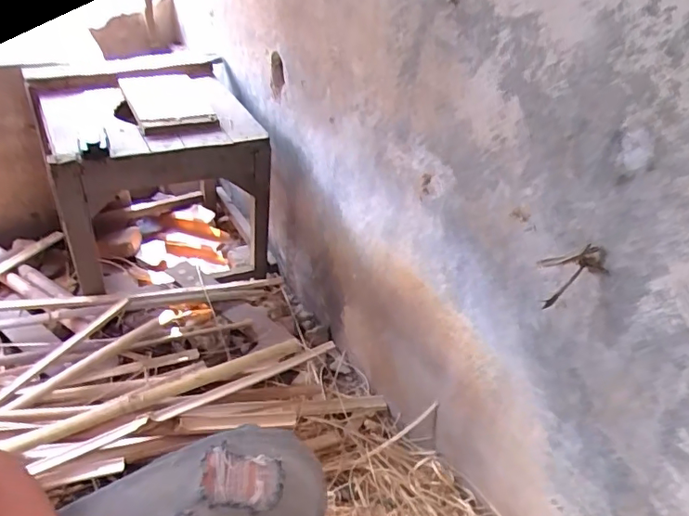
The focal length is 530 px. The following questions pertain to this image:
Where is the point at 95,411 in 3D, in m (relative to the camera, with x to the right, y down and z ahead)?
(-0.441, 0.272, 0.942)

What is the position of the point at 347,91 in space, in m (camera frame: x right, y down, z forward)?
(0.006, -0.300, 0.956)

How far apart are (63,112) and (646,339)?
3.860ft

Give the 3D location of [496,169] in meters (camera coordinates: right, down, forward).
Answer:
(0.190, -0.111, 0.666)

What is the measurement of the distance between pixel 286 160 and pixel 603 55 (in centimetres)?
83.7

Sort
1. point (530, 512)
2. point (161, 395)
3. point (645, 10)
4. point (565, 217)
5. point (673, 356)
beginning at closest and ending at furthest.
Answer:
point (645, 10), point (673, 356), point (565, 217), point (530, 512), point (161, 395)

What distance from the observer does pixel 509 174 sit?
65.4cm

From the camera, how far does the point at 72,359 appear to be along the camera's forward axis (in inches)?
42.82

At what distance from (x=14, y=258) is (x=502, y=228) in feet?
3.941

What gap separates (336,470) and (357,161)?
568 mm

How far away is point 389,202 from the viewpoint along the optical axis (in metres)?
0.911

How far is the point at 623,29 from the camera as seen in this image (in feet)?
1.596

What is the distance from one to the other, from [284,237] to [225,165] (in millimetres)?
276

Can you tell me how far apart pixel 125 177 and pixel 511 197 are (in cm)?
76.1

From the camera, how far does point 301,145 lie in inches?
45.59

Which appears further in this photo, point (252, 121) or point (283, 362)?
point (252, 121)

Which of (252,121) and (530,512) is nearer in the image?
(530,512)

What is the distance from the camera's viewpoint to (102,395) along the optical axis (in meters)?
1.002

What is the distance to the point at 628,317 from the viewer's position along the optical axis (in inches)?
22.35

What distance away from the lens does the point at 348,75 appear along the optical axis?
3.040ft

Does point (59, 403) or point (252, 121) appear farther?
point (252, 121)

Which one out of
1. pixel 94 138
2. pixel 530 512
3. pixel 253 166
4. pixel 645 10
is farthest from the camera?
pixel 253 166

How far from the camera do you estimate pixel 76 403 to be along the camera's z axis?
98.6cm
